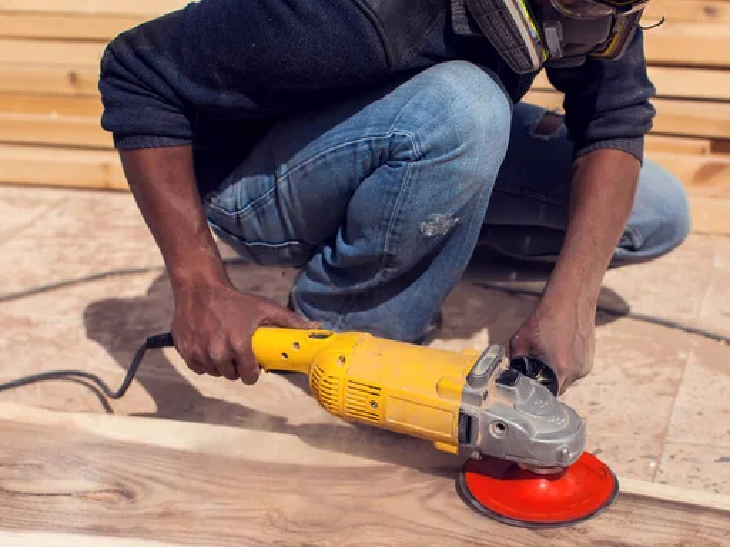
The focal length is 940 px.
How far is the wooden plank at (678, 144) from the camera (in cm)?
323.4
